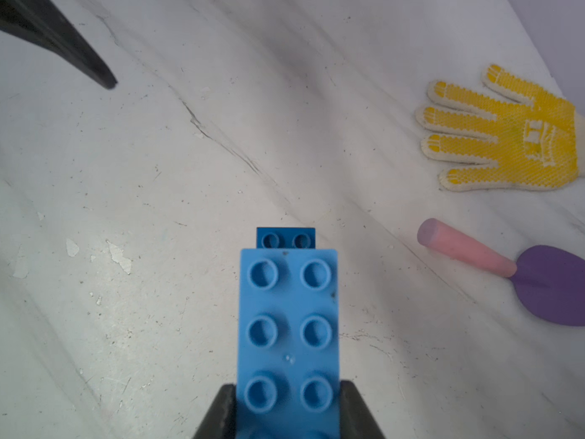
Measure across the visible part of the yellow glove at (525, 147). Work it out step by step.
Actual size ≈ 12.9 cm
Opposite edges: (525, 80), (526, 188)
Size in pixels = √((526 − 525)² + (188 − 80)²) = 108 px
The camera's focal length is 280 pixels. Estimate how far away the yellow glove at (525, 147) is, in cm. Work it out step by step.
Depth = focal length × actual size ÷ size in pixels = 280 × 12.9 ÷ 108 = 33.4 cm
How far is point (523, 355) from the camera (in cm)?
27.4
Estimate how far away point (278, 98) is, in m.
0.325
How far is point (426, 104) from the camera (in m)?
0.330
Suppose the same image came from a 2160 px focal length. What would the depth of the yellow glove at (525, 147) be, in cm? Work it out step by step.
Depth = focal length × actual size ÷ size in pixels = 2160 × 12.9 ÷ 108 = 258.0 cm
